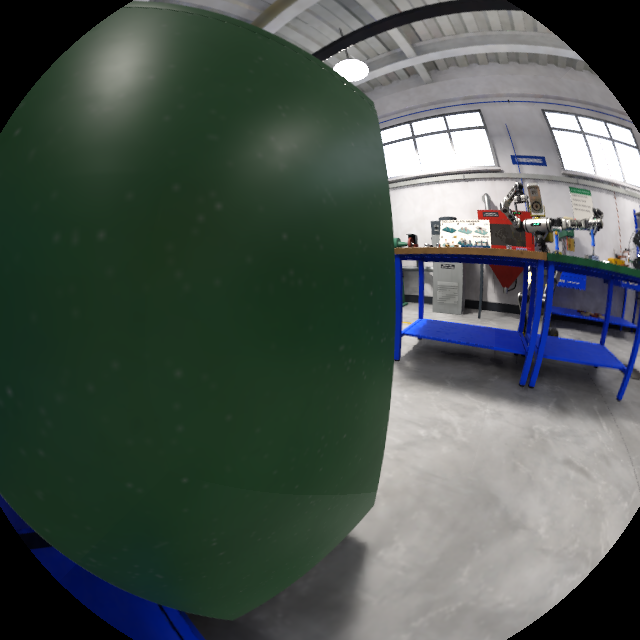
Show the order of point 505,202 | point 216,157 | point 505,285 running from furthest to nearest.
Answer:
point 505,285 > point 505,202 > point 216,157

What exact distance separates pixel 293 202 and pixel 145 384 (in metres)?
0.15

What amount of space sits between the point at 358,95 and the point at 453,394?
1.31 metres

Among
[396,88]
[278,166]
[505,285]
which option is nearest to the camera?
[278,166]

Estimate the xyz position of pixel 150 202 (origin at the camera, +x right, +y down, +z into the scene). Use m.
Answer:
(-0.087, -0.061, 0.080)

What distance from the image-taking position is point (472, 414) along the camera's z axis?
0.85 meters

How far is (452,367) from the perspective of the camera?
4.393 feet

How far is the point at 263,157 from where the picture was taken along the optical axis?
0.406ft

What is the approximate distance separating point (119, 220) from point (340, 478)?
0.35 metres

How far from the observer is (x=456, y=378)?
1.20m

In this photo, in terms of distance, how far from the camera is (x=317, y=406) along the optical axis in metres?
0.20

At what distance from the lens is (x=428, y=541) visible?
0.35m

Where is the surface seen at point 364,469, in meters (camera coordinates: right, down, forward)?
(0.075, 0.254, 0.315)

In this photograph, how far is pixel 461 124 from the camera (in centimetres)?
211.8

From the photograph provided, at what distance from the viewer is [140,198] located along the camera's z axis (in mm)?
75

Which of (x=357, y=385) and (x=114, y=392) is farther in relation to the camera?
(x=357, y=385)

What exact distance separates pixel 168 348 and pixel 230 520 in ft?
0.55

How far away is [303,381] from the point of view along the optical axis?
0.18m

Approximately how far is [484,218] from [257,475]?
317.3 centimetres

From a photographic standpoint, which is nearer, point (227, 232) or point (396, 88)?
point (227, 232)

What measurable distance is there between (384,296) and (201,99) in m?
0.27

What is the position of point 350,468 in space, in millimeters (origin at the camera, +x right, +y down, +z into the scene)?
(45, 217, 274)

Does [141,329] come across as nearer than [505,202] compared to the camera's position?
Yes
